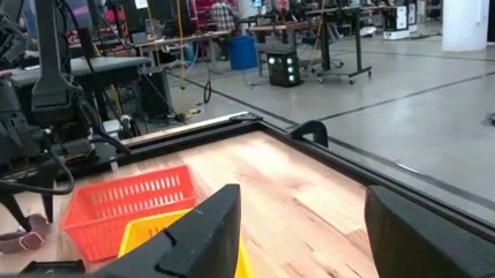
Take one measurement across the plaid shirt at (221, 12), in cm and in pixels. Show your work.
Real size: about 35.6 cm
Opposite edges: (218, 1), (227, 30)
Apparent size = sqrt((227 - 218)^2 + (30 - 1)^2) = 30 px
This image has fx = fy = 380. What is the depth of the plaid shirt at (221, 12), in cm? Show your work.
Distance from the camera = focal length * real size / apparent size = 380 * 35.6 / 30 = 450.9 cm
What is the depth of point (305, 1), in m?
4.66
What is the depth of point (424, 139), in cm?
274.9
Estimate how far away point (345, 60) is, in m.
5.18
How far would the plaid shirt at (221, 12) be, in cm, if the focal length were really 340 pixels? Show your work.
Distance from the camera = focal length * real size / apparent size = 340 * 35.6 / 30 = 403.5 cm
